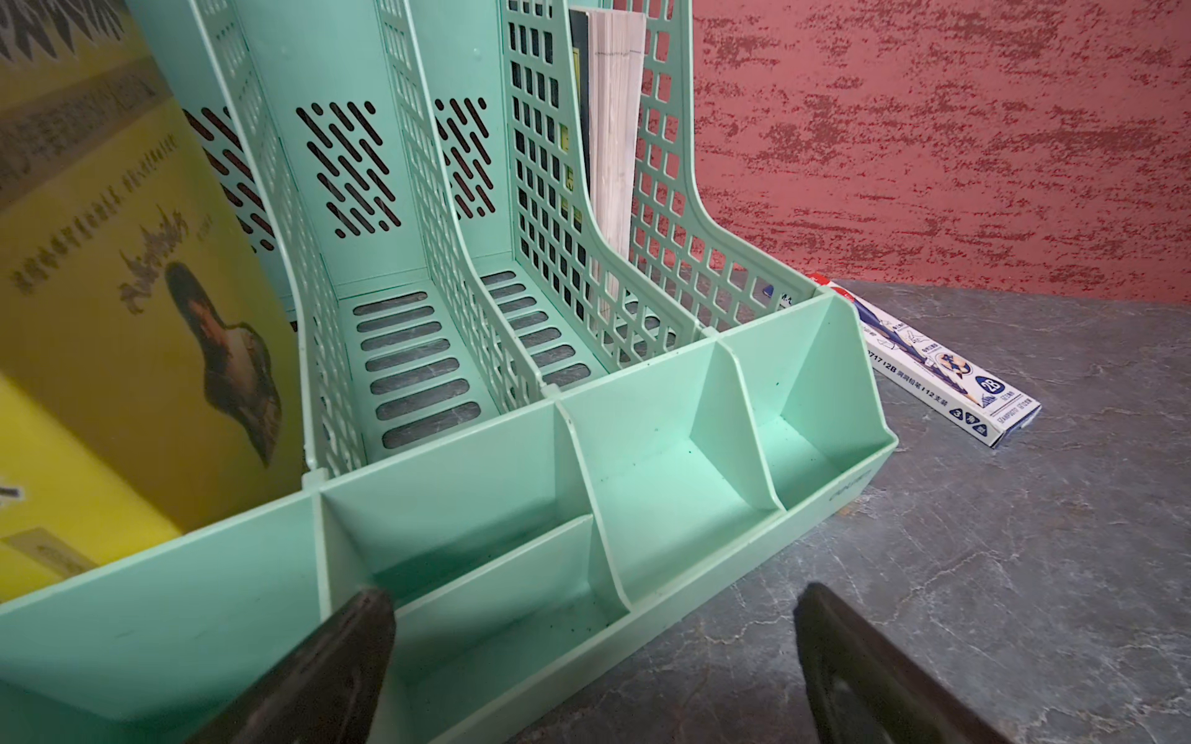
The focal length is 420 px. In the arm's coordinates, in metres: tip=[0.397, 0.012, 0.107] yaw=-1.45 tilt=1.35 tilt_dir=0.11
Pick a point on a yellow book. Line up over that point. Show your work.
Yellow book: pixel (151, 404)
Going straight down, the gripper lands at: (581, 726)
Gap right in the image ~ -0.125 m
Gap up in the image ~ 0.043 m
Image right, in the arm's axes = (cos(yaw), sin(yaw)) = (cos(-1.45), sin(-1.45)) = (0.121, -0.993)
Image up, in the arm's axes = (-sin(yaw), cos(yaw)) = (0.993, 0.121)
Move = gap right * image right + gap up * image up = -0.125 * (0.121, -0.993) + 0.043 * (0.993, 0.121) = (0.028, 0.129) m
Goal = tip + move = (0.397, 0.012) + (0.028, 0.129) = (0.425, 0.141) m
Distance to move = sqrt(0.028**2 + 0.129**2) = 0.132 m
Lined up to begin with (within 0.02 m)? 0.132 >= 0.02, so no
